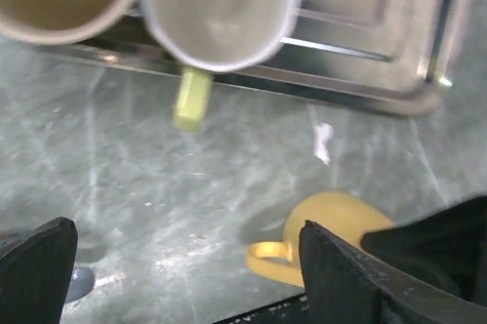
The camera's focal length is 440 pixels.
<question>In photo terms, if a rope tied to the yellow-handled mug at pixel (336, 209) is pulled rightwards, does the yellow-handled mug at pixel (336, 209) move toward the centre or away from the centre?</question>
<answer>Away from the centre.</answer>
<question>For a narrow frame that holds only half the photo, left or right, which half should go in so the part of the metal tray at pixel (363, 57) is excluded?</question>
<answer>Left.</answer>
